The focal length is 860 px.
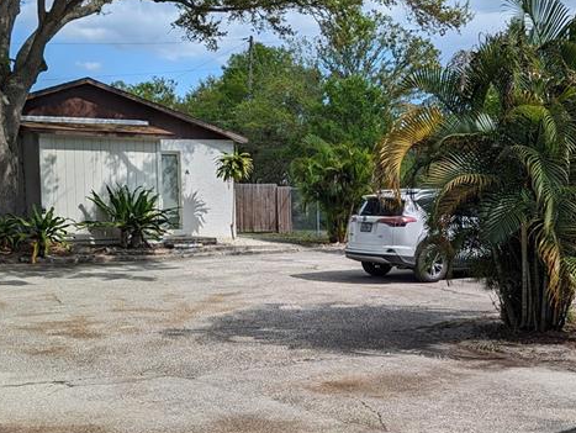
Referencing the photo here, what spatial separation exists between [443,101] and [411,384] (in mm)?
3588

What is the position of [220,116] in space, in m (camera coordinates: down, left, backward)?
(-5.77, 3.86, -50.92)

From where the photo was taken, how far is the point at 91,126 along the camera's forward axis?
2203 cm

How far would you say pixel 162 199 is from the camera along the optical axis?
902 inches

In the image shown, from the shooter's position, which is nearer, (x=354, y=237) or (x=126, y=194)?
(x=354, y=237)

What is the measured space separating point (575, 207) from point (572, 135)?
0.77m

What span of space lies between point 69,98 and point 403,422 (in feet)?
59.0

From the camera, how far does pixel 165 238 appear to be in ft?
72.6

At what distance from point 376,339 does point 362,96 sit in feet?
86.9

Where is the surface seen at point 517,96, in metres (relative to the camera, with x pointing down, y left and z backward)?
(-1.27, -2.44, -8.97)

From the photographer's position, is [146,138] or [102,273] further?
[146,138]

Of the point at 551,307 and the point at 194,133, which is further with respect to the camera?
the point at 194,133

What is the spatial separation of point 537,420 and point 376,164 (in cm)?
382

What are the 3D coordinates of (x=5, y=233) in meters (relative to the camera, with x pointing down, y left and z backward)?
(0.40, 6.10, -19.44)

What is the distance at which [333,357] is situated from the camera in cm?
880

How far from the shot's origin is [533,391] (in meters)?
7.11

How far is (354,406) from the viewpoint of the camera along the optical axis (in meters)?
6.73

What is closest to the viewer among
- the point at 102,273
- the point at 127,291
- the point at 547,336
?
the point at 547,336

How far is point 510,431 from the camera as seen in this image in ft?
19.3

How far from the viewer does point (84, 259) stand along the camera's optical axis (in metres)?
19.5

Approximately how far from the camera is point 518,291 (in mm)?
9783

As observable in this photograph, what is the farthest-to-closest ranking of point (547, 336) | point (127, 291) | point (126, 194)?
1. point (126, 194)
2. point (127, 291)
3. point (547, 336)

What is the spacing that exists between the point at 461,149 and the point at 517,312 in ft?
6.85
